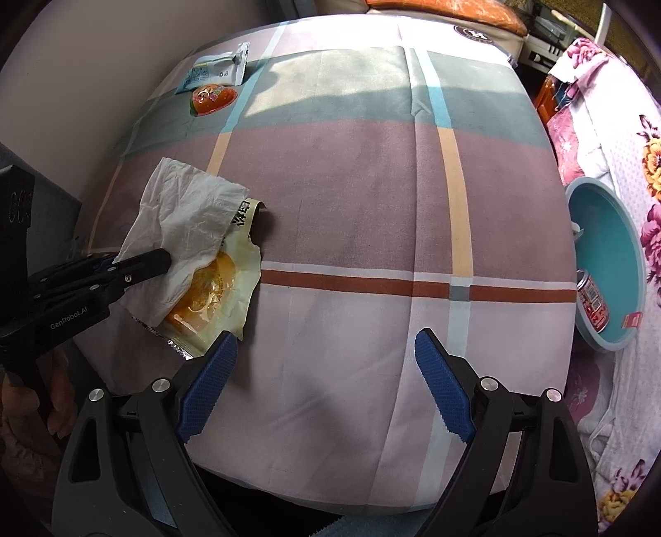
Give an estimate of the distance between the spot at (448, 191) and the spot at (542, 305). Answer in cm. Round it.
11
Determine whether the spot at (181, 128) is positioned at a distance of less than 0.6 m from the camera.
yes
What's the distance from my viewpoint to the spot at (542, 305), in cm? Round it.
13
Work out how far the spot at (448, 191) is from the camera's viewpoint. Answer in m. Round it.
0.17
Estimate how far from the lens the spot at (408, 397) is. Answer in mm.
137
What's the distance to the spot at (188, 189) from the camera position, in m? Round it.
0.17
